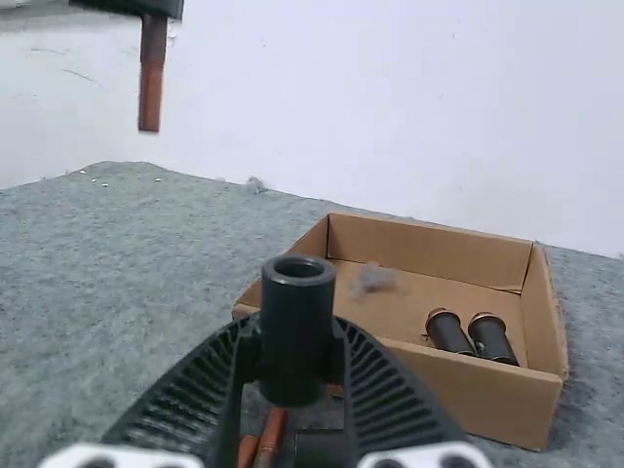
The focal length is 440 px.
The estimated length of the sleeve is 0.038 m.
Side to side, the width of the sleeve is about 0.018 m.
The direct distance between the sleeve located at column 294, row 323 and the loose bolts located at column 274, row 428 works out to 0.119 m.
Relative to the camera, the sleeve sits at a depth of 0.106 m.
